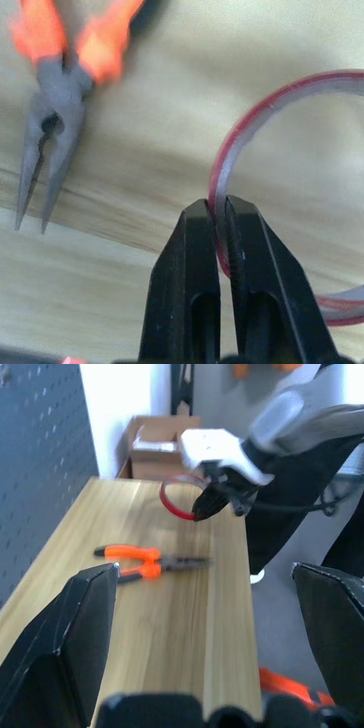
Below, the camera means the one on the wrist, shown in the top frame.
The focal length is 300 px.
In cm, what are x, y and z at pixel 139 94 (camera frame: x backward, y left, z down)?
(-13.5, 1.9, -3.9)

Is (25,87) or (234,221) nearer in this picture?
(234,221)

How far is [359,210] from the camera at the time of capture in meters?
0.148

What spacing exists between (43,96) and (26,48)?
0.064ft

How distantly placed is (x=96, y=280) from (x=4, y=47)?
0.109 meters

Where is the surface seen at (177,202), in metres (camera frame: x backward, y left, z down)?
(-0.143, 0.002, 0.010)

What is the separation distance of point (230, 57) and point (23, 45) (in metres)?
0.090

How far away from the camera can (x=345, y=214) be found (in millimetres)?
147

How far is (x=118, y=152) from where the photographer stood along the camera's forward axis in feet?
0.440

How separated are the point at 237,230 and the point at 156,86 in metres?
0.087

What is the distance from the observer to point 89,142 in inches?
5.14

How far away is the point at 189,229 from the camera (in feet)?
0.254

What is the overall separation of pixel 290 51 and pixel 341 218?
0.287 feet

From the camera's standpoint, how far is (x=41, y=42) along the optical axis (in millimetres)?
118

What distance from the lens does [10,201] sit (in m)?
0.131

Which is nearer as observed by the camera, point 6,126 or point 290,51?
point 6,126

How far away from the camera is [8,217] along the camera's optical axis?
13.2 centimetres

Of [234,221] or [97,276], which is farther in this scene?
[97,276]

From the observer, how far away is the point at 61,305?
0.143 metres

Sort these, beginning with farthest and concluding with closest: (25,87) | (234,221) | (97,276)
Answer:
1. (97,276)
2. (25,87)
3. (234,221)

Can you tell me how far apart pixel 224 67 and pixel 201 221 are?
0.300ft

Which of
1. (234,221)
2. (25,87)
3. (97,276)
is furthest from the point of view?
(97,276)

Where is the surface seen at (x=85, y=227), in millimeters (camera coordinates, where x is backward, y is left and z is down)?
(-139, 44, 21)
